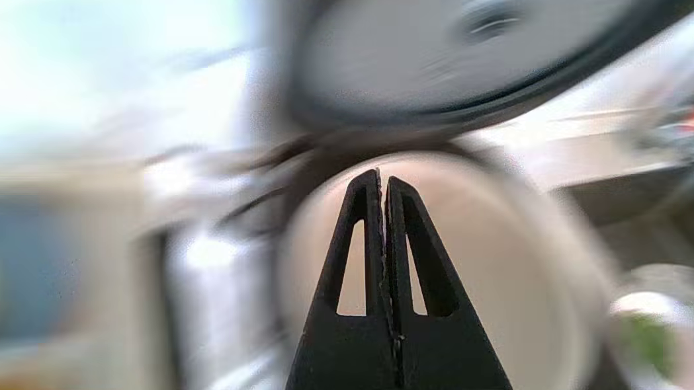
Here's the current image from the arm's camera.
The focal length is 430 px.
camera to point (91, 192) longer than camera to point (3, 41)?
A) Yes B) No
A)
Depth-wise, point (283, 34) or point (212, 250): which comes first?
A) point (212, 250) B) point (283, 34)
B)
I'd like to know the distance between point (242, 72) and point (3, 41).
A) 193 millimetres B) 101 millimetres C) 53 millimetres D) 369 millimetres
A)
